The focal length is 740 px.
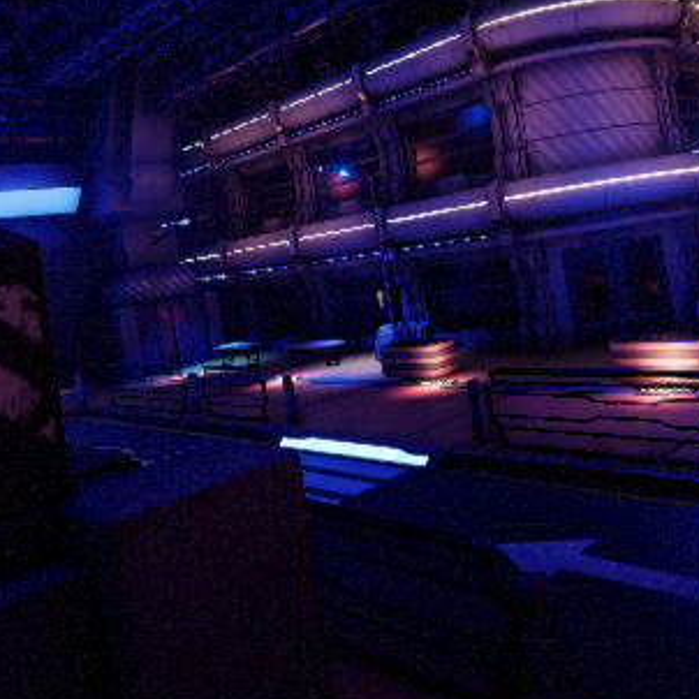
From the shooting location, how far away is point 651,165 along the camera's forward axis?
17.6 meters

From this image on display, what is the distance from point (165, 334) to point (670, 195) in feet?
67.2

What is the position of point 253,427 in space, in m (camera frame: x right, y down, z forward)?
(-1.96, 1.52, 17.47)

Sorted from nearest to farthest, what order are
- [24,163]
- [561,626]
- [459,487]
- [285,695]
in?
[285,695] < [561,626] < [459,487] < [24,163]

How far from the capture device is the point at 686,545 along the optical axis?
7938 millimetres

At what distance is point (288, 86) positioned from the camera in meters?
26.7

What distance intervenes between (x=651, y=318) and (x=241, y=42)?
15.2 m

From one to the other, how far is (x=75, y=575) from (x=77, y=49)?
21.8m

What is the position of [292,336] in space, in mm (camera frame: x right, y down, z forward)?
(-2015, -742, 30135)

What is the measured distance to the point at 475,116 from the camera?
20.8 m

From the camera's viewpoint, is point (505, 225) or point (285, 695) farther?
point (505, 225)

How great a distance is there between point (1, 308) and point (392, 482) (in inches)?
382

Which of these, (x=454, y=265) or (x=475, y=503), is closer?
(x=475, y=503)

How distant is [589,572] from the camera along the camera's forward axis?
7.88m

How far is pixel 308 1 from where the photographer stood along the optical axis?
2002cm

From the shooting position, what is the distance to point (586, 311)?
65.1 ft

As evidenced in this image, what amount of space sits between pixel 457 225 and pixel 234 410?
766cm

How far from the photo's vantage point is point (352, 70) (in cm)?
2256

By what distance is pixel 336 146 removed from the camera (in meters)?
26.0

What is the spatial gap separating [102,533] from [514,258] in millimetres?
18502

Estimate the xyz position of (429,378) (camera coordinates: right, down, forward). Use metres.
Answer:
(2.11, 0.61, 19.02)

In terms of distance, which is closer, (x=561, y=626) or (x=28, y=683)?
(x=28, y=683)

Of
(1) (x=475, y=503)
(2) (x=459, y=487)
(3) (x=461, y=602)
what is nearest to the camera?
(3) (x=461, y=602)
